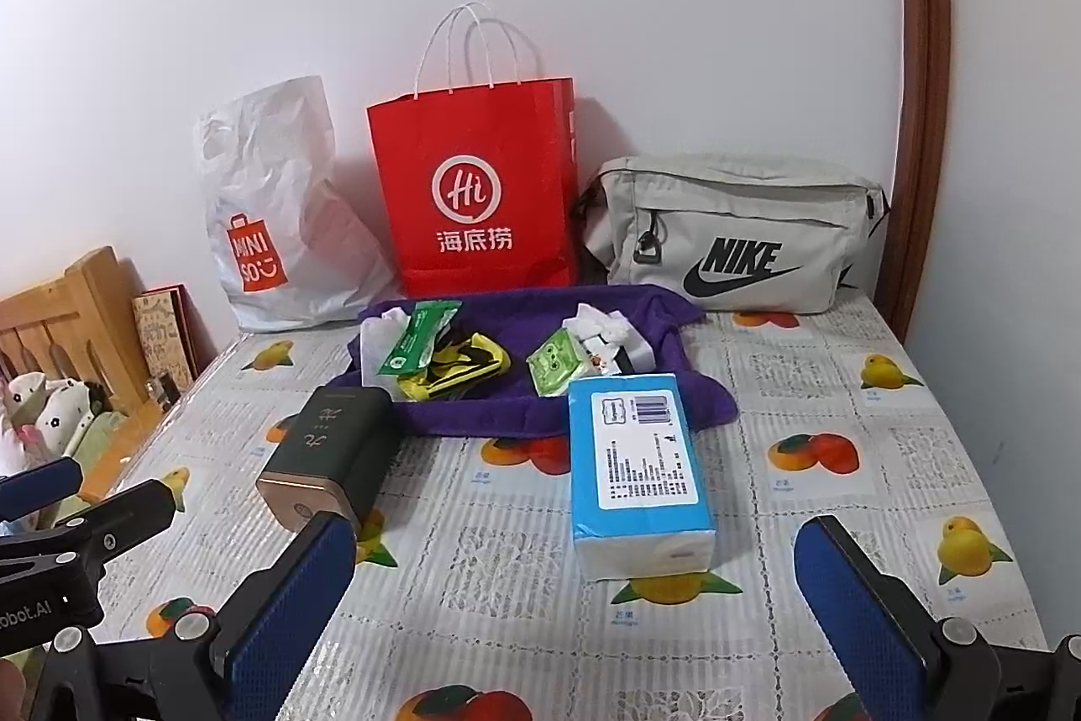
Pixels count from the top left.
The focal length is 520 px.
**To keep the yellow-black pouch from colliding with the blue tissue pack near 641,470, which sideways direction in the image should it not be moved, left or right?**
right

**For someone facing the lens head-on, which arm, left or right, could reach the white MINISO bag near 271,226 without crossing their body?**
right

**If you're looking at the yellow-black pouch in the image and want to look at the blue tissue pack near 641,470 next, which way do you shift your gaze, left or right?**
right

